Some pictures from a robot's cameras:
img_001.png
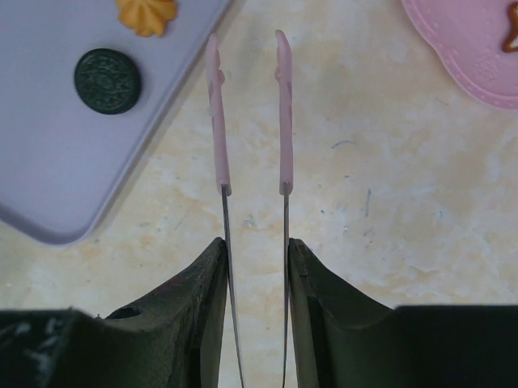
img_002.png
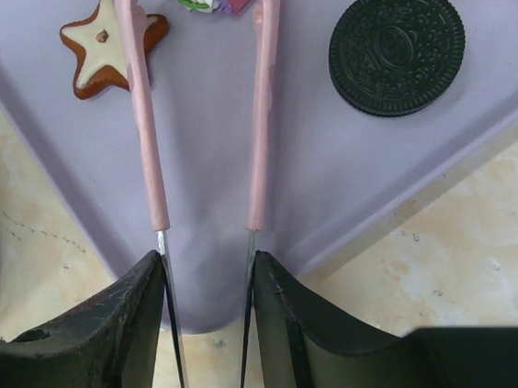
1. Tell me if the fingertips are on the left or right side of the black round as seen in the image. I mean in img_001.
right
